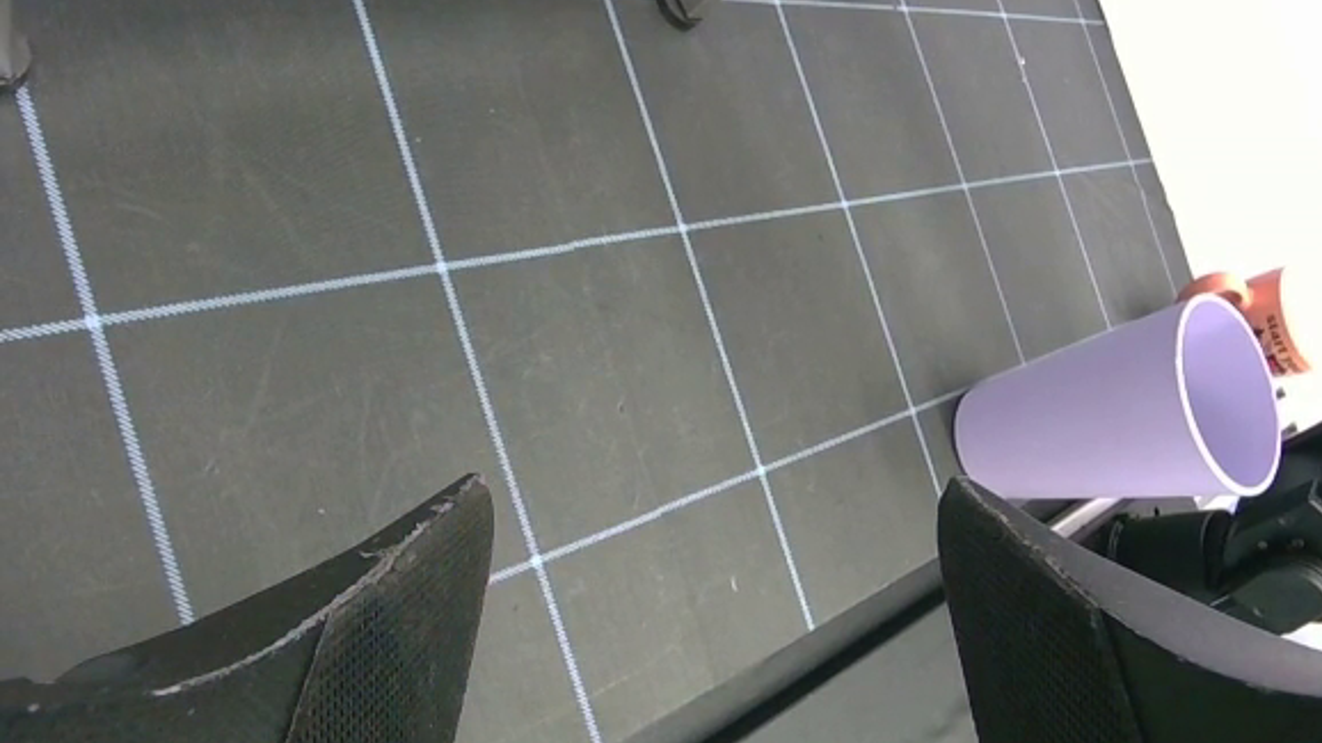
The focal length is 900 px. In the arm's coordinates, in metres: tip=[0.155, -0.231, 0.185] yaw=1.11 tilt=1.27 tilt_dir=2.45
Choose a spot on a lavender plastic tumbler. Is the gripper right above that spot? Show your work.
Lavender plastic tumbler: pixel (1156, 405)
Spot straight below the gripper: (392, 594)
Error right in the image ≈ 0.258 m
Error up in the image ≈ 0.079 m
Image right, in the arm's axes = (cos(yaw), sin(yaw)) = (cos(1.11), sin(1.11)) = (0.445, 0.896)
Image up, in the arm's axes = (-sin(yaw), cos(yaw)) = (-0.896, 0.445)
Move = error right × image right + error up × image up = 0.258 × (0.445, 0.896) + 0.079 × (-0.896, 0.445) = (0.044, 0.266) m
New position = tip + move = (0.155, -0.231) + (0.044, 0.266) = (0.199, 0.035) m
Distance to move = √(0.044² + 0.266²) = 0.270 m
Lined up (within 0.02 m)? 0.270 ≥ 0.02, so no
